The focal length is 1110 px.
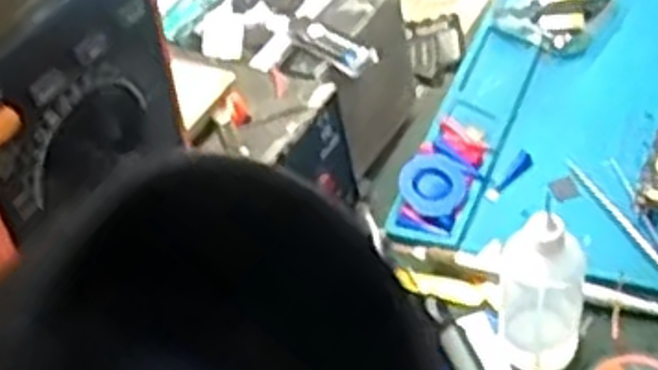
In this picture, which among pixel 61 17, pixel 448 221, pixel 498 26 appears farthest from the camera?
pixel 498 26

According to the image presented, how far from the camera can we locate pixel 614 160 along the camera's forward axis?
57.1 cm

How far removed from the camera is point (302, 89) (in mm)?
522

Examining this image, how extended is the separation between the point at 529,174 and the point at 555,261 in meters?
0.124

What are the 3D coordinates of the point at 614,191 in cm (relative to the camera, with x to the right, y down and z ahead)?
(14.3, 0.3, 54.9)

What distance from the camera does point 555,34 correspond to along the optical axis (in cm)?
63.1

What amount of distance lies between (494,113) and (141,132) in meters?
0.293

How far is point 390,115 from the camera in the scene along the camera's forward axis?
0.594 meters

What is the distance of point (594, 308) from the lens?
20.01 inches

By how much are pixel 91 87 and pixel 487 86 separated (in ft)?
1.099

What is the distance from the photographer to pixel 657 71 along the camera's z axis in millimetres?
609

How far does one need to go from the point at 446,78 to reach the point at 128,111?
327 millimetres

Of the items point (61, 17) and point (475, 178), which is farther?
point (475, 178)

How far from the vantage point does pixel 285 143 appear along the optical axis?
1.636ft

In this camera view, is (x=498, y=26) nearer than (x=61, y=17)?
No

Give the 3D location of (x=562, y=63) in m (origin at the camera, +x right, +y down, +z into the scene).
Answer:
(0.134, -0.069, 0.625)

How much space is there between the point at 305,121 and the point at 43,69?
0.696 ft

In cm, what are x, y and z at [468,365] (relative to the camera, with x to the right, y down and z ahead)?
(6.1, 7.9, 48.5)

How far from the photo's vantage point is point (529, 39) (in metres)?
0.635

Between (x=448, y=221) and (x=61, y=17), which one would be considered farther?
(x=448, y=221)

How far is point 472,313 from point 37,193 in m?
0.257

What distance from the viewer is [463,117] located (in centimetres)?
60.4

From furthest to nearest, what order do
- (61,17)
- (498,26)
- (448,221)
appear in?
(498,26) → (448,221) → (61,17)
